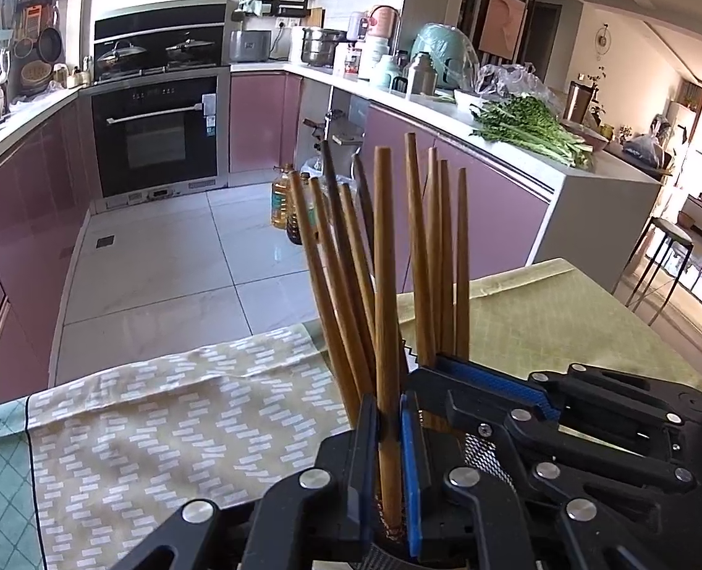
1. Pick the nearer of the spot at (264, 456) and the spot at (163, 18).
the spot at (264, 456)
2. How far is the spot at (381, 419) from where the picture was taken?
Approximately 0.4 ft.
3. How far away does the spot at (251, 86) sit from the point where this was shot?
Maybe 6.4 ft.
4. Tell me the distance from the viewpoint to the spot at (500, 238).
Roughly 2.7 ft from the viewpoint.
